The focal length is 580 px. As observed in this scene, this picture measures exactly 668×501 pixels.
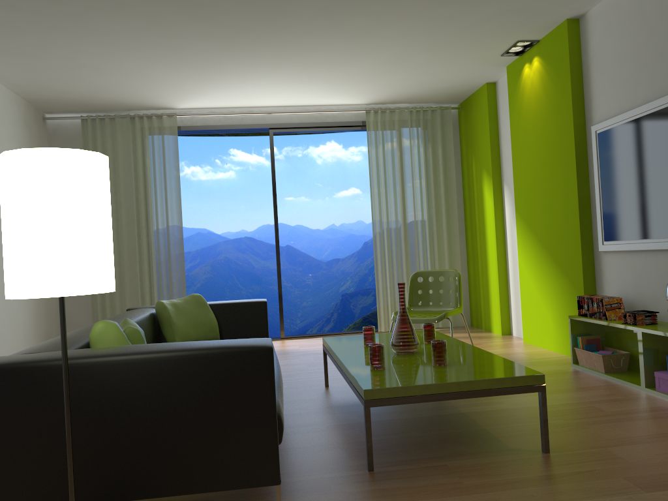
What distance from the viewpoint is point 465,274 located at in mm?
6885

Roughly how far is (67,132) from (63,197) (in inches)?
213

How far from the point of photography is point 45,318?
5.93 metres

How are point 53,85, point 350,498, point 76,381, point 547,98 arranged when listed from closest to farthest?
point 76,381 → point 350,498 → point 547,98 → point 53,85

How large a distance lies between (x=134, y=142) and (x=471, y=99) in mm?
3765

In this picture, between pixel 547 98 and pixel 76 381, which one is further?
pixel 547 98

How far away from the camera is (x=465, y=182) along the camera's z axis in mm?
6793

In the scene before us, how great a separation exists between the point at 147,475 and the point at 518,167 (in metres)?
4.46

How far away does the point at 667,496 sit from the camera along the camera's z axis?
2.05 m

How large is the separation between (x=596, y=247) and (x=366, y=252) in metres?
8.52

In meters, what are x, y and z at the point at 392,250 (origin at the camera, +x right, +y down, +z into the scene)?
(0.67, 0.00, 6.67)

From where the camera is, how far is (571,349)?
169 inches

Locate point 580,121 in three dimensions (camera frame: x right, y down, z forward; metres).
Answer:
(1.89, -0.99, 4.44)

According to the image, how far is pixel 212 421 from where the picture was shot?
1.94 metres

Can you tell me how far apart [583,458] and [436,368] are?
726mm

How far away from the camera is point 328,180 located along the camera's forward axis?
1290cm

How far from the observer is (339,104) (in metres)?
6.56

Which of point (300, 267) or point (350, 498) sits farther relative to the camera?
point (300, 267)

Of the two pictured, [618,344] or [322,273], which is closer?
[618,344]

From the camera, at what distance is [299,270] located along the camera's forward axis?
12.8 metres

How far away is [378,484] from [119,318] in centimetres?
184

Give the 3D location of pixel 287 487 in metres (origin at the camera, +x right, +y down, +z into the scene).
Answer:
(-0.19, 0.95, 2.32)

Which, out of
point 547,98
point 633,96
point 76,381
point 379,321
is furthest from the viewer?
point 379,321
